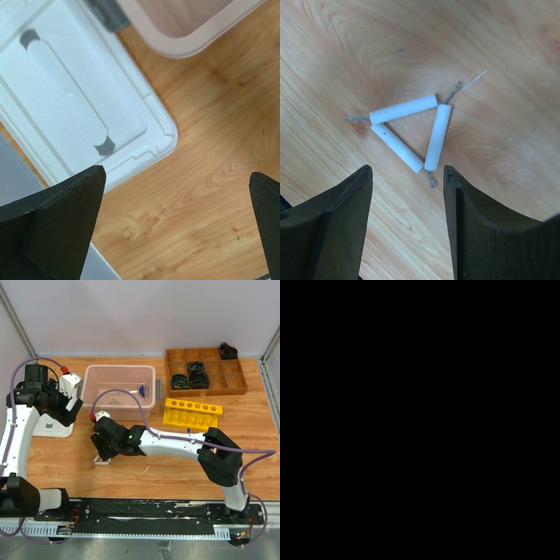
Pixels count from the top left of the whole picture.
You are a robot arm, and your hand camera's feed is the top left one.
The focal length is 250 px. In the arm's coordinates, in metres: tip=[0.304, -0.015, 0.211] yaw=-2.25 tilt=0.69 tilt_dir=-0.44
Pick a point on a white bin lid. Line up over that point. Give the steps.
White bin lid: at (65, 99)
Going straight down, the gripper lands at: (206, 127)
Gap right in the picture ≈ -0.202 m
Gap up in the picture ≈ 0.032 m
Picture right, in the arm's axes = (cos(yaw), sin(yaw)) = (cos(-2.25), sin(-2.25)) = (-0.628, -0.778)
Picture up, in the arm's axes = (-sin(yaw), cos(yaw)) = (0.778, -0.628)
Move = gap right × picture right + gap up × picture up = -0.202 × (-0.628, -0.778) + 0.032 × (0.778, -0.628) = (0.152, 0.137) m
Goal = tip + move = (0.304, -0.015) + (0.152, 0.137) = (0.456, 0.122) m
Length of the move = √(0.152² + 0.137²) = 0.205 m
Lined up already (within 0.02 m)? 0.205 ≥ 0.02, so no
